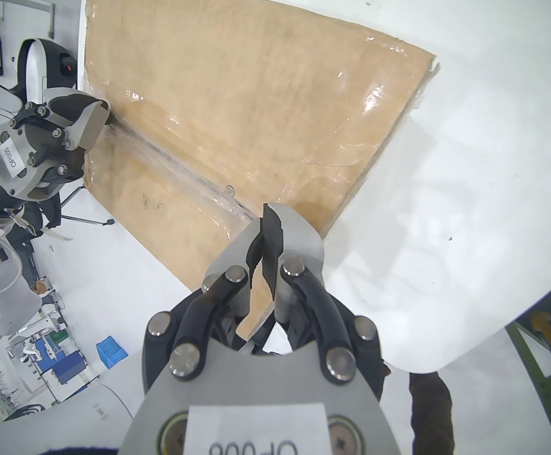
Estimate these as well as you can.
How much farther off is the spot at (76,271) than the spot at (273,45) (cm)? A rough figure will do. Roughly 271 cm
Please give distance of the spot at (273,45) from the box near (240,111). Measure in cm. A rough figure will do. Roughly 4 cm
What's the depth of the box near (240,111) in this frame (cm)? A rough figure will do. Roughly 13 cm
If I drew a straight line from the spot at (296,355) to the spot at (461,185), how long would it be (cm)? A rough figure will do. Roughly 25 cm
